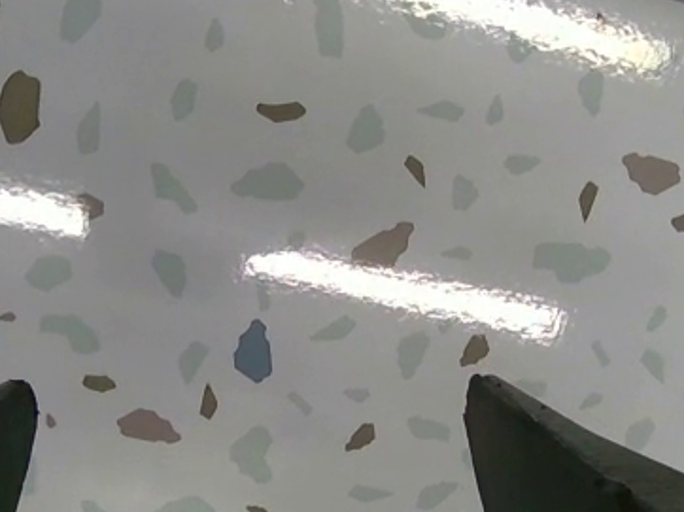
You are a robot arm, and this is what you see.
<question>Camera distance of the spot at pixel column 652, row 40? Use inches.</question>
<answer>8.9 inches</answer>
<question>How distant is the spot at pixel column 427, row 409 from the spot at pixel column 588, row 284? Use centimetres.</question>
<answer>6.7 centimetres</answer>
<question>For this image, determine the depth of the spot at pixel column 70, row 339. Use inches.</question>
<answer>8.9 inches</answer>
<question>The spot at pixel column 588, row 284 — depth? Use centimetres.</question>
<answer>24.8 centimetres</answer>
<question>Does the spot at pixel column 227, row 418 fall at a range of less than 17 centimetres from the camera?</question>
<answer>No</answer>
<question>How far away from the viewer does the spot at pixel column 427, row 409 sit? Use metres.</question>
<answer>0.253 metres</answer>
